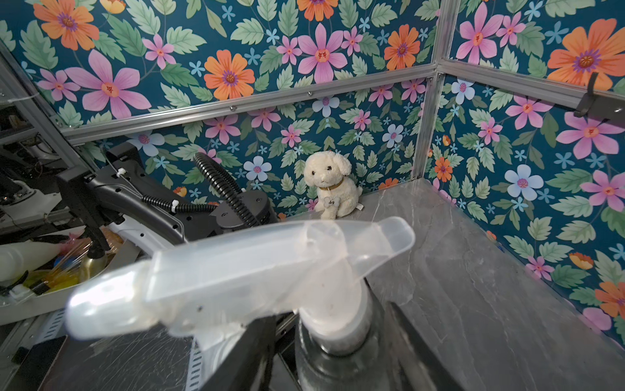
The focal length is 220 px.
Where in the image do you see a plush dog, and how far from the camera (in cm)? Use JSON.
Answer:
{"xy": [329, 188], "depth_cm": 71.8}

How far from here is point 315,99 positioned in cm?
65.6

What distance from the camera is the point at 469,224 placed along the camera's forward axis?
2.327 feet

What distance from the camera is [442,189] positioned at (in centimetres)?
82.9

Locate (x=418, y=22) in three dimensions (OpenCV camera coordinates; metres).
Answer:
(0.272, -0.445, 0.623)

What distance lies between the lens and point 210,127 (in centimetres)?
60.8

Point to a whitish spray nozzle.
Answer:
(253,271)

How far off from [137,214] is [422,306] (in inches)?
23.45

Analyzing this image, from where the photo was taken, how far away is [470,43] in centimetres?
59.8

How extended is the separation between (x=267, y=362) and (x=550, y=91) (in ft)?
2.13

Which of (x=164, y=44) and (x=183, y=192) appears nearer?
(x=164, y=44)

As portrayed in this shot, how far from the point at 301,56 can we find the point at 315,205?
1.588 feet

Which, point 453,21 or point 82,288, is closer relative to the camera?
point 82,288

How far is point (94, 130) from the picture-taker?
1.663 ft

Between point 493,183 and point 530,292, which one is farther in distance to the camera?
point 493,183

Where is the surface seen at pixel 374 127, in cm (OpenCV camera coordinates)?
(18.1, -20.5, 76.9)

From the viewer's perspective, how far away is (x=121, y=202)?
30.2 cm

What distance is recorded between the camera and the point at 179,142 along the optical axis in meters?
0.60

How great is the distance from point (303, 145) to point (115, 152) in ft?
1.58
